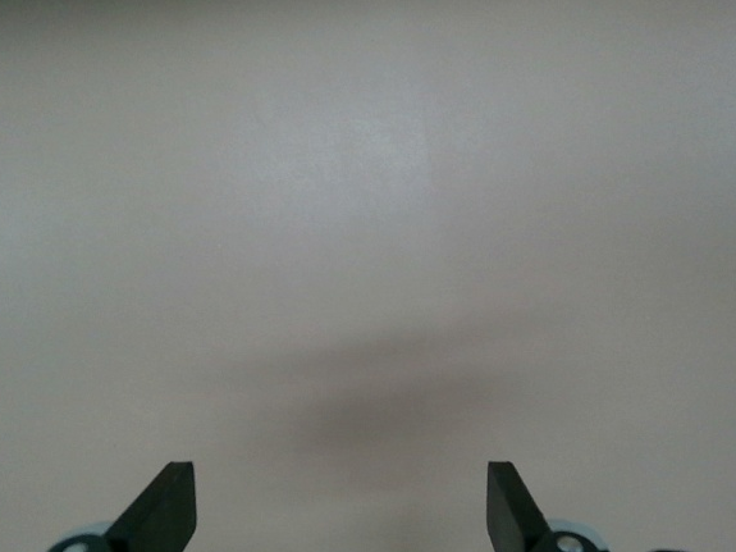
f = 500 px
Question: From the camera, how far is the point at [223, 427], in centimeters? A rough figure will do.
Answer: The point at [223, 427] sits about 63 centimeters away.

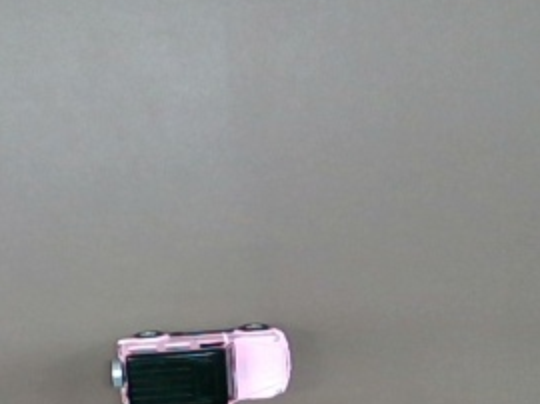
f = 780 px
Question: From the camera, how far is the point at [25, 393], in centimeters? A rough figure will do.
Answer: The point at [25, 393] sits about 56 centimeters away.

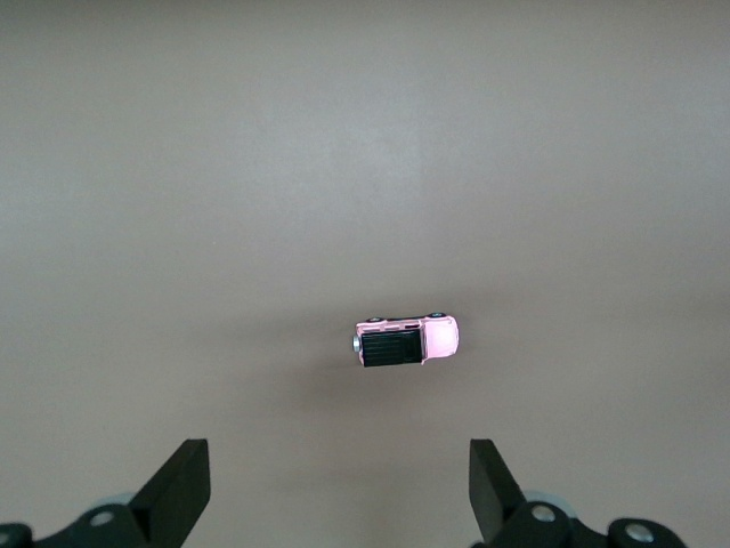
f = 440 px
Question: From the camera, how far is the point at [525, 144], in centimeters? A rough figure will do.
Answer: The point at [525, 144] sits about 54 centimeters away.

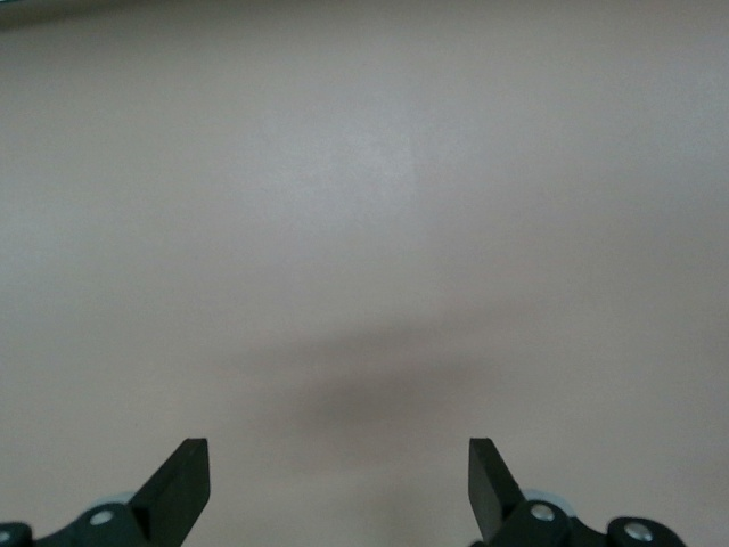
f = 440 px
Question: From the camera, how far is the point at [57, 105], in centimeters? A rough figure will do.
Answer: The point at [57, 105] sits about 58 centimeters away.

